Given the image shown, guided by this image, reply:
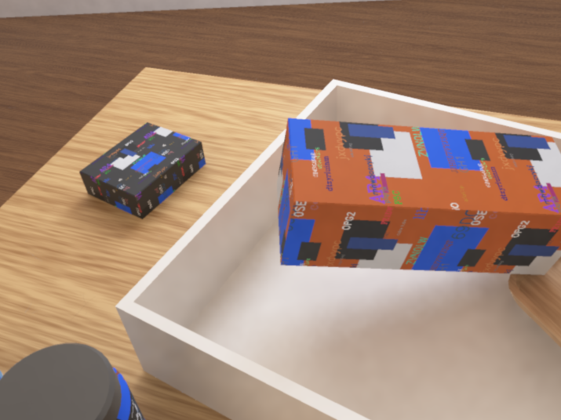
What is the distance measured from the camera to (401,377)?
366mm

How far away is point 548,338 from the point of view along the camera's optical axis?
380mm

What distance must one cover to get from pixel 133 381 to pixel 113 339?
0.041 m

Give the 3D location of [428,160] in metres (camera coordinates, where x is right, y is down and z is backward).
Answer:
(0.097, -0.032, -0.353)

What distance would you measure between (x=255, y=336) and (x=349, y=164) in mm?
147

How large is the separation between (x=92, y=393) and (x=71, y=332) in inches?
7.43

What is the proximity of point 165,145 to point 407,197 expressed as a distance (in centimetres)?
28.4

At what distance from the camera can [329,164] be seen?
33.9 cm

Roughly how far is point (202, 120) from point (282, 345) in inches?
12.33

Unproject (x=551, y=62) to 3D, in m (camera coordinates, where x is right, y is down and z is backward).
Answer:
(1.084, -0.592, -2.164)

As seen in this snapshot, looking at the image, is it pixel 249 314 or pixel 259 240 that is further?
pixel 259 240

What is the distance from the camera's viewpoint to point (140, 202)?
0.489 metres

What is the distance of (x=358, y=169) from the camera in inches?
13.36

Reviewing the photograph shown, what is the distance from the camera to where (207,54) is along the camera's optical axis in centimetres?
238.5

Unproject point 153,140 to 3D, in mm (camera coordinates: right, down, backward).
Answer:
(-126, -69, -540)

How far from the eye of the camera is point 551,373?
361 millimetres

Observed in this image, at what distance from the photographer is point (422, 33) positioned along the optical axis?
2413 mm

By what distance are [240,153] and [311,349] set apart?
0.813 ft

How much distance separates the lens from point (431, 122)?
481 millimetres
